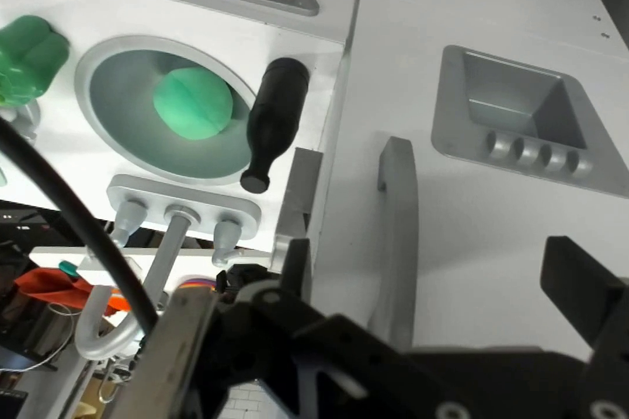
Suppose the robot spins its wrist half a turn around the camera's viewing axis. Would the black bottle at <283, 90> then appear right or left of the grey handle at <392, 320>?

Right

In the camera image, which way does the gripper travel when it goes straight from the black bottle at <283, 90> over to the grey handle: right or left?

Right

If depth is the z coordinate along the optical axis, pointing away from the lens, is the depth of the black bottle at <283, 90> lower than that of the grey handle?

No

